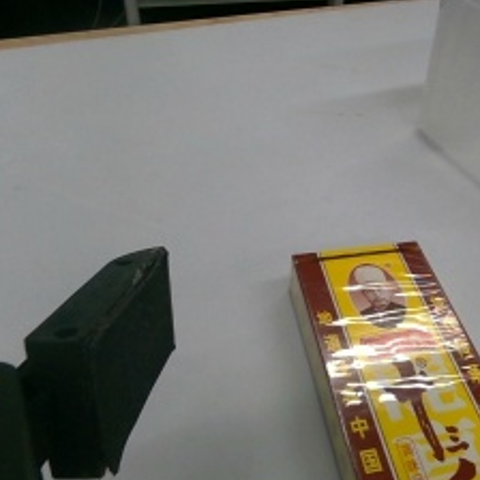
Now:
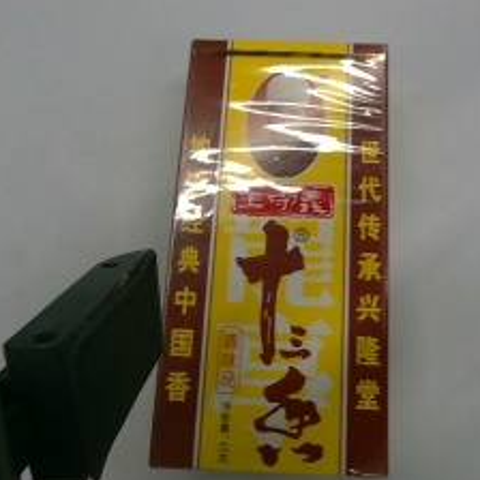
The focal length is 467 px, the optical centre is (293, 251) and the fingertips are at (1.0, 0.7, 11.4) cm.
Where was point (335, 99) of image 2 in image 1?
[401, 276]
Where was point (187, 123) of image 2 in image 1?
[309, 305]
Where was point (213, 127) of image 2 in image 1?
[329, 305]
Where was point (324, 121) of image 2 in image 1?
[400, 289]
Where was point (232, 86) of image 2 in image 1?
[331, 278]
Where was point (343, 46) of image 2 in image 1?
[390, 245]
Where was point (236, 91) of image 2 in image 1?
[335, 280]
